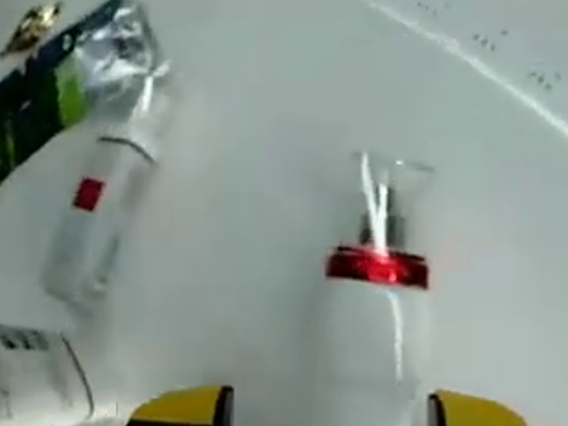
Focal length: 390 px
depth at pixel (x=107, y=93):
22.3 centimetres
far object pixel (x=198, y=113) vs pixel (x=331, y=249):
Pixel (x=198, y=113)
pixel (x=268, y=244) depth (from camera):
17.6 centimetres
